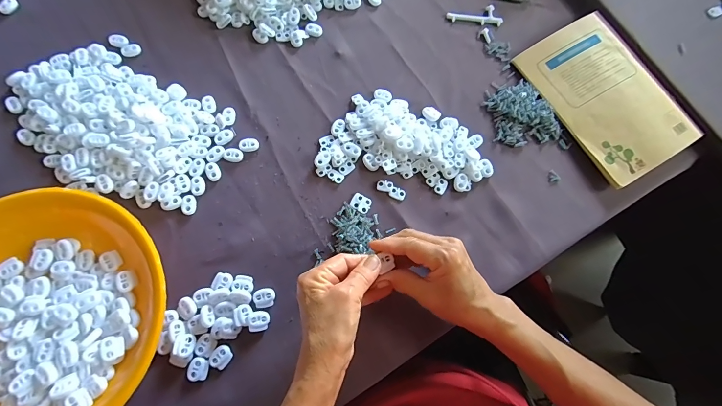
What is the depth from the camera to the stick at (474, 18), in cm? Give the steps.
Edge pixels: (445, 14), (503, 19)
Physical size across the line of sight ≈ 7.8 cm
Size in pixels = √((503 − 445)² + (19 − 14)²) = 58 px
Focal length ≈ 340 px
Distance = focal length × physical size ÷ size in pixels = 340 × 7.8 ÷ 58 = 45.7 cm
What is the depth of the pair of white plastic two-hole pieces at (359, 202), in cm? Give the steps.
Edge pixels: (352, 197), (370, 209)
Physical size across the line of sight ≈ 2.4 cm
Size in pixels = √((370 − 352)² + (209 − 197)²) = 22 px
Distance = focal length × physical size ÷ size in pixels = 340 × 2.4 ÷ 22 = 37.1 cm
